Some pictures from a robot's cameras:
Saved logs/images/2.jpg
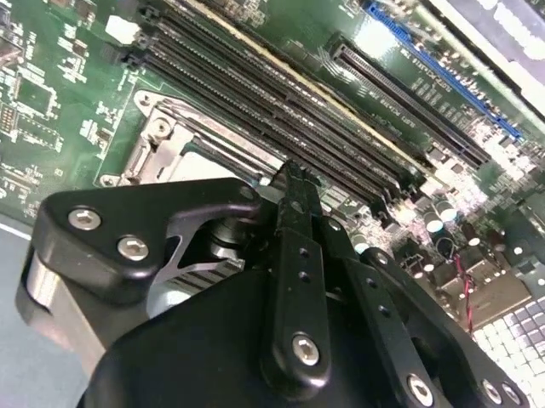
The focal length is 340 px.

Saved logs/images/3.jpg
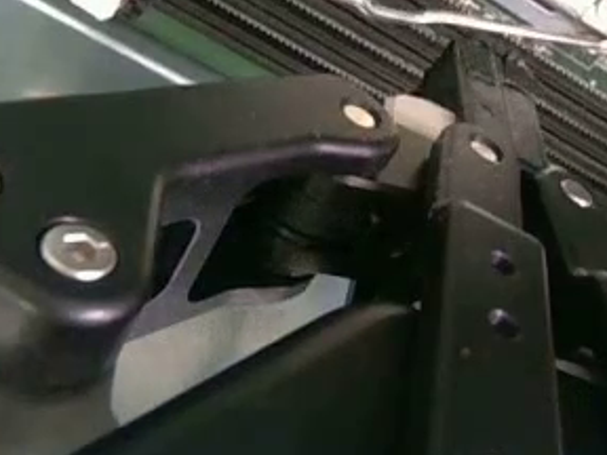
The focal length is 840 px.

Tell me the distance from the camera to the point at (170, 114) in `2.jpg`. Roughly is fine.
about 16 cm

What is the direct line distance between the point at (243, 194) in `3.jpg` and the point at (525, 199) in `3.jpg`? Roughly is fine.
about 4 cm

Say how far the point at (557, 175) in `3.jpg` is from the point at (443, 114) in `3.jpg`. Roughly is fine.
about 2 cm

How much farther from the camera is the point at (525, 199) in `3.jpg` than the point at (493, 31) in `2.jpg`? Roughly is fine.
5 cm

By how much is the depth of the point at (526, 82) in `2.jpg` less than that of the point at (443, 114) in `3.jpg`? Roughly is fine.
5 cm

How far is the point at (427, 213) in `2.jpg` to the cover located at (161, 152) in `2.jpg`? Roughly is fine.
about 14 cm

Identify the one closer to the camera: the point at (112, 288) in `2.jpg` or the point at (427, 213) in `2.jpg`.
the point at (112, 288) in `2.jpg`

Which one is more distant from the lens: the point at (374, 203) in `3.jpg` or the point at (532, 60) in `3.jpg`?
the point at (532, 60) in `3.jpg`

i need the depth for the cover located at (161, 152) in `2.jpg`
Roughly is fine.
about 16 cm

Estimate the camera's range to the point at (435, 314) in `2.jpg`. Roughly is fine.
about 10 cm

